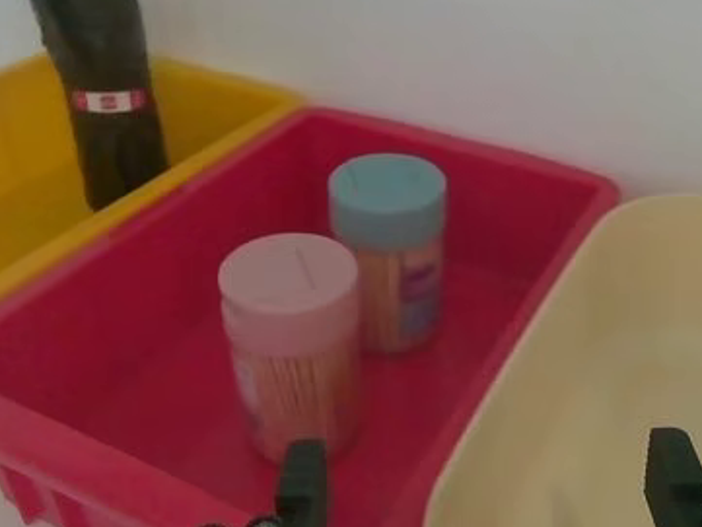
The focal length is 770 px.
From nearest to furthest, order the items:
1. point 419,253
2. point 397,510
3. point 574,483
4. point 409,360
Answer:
point 397,510 → point 574,483 → point 419,253 → point 409,360

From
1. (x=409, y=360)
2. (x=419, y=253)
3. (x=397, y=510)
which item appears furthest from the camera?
(x=409, y=360)

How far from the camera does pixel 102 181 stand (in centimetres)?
43.2

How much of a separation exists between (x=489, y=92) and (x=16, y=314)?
23.3cm

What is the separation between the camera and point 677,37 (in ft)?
1.022

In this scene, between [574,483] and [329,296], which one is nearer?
[329,296]

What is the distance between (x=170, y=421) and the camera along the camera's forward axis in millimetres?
330

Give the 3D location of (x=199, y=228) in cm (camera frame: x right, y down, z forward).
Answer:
(-6.7, -1.5, 35.7)

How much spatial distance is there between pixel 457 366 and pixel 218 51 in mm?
240

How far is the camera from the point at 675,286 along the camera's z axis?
336mm

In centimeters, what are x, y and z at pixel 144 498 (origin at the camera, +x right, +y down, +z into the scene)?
(-5.6, 6.5, 21.7)

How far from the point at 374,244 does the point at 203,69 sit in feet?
0.682

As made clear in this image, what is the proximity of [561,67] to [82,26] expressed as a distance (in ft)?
0.741

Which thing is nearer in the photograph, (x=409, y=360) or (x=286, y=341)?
(x=286, y=341)

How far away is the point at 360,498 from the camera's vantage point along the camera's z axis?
0.295 m

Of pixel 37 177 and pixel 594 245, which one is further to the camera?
pixel 37 177

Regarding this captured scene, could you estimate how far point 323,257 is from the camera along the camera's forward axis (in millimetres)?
281

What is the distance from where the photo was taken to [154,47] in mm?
487

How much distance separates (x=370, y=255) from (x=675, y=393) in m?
0.148

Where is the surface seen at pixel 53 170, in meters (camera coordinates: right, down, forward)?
(-0.180, -0.057, 0.497)

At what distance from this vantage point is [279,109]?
1.371ft

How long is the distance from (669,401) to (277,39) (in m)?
0.282

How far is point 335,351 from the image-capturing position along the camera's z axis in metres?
0.275
